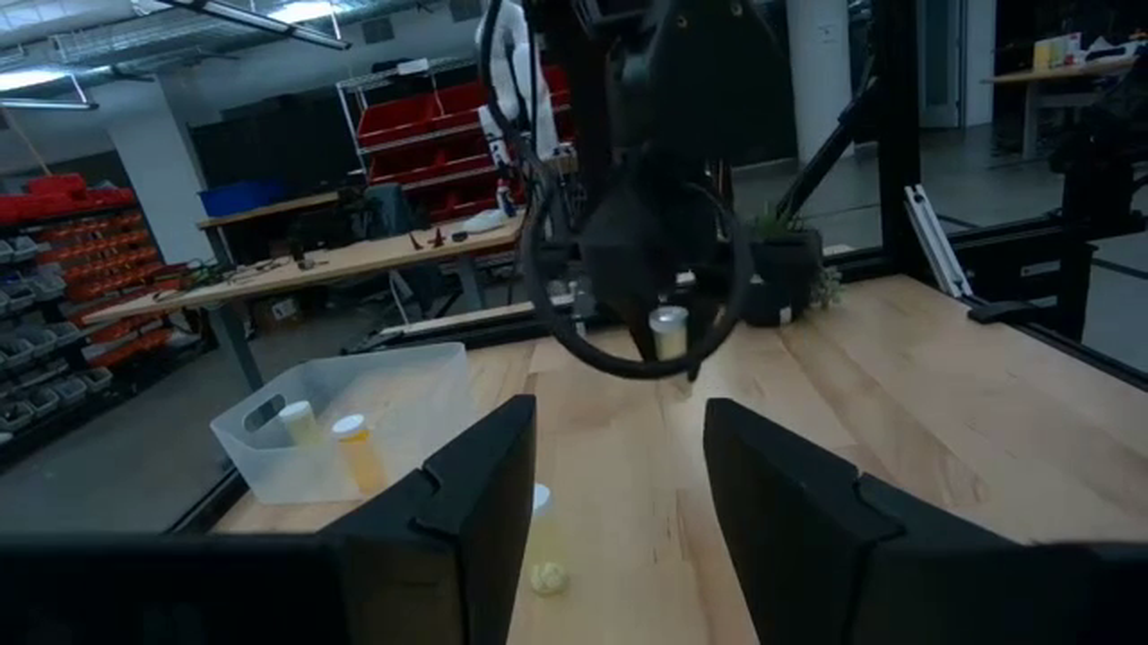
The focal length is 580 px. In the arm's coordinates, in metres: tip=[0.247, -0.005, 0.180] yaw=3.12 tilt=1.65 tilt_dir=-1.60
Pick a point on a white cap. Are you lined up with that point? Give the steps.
White cap: pixel (348, 423)
Where the gripper would land if lowered vertically: below the picture
Error right in the picture ≈ -0.223 m
Error up in the picture ≈ 0.331 m
Picture right, in the arm's axes = (cos(yaw), sin(yaw)) = (cos(3.12), sin(3.12)) = (-1.000, 0.022)
Picture up, in the arm's axes = (-sin(yaw), cos(yaw)) = (-0.022, -1.000)
Move = error right × picture right + error up × picture up = -0.223 × (-1.000, 0.022) + 0.331 × (-0.022, -1.000) = (0.216, -0.336) m
New position = tip + move = (0.247, -0.005) + (0.216, -0.336) = (0.463, -0.341) m
Distance to move = √(0.216² + (-0.336)²) = 0.399 m
Lined up (within 0.02 m)? 0.399 ≥ 0.02, so no
